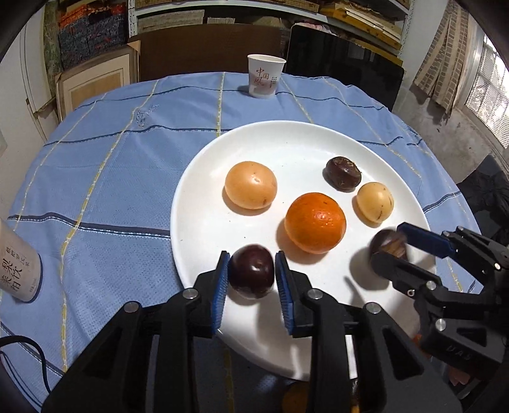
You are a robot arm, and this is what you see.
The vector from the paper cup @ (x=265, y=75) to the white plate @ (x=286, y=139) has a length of 183 millimetres.
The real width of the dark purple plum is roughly 26 millimetres.
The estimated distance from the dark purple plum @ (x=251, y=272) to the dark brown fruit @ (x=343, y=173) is 149 millimetres.
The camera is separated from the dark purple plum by 100 millimetres.
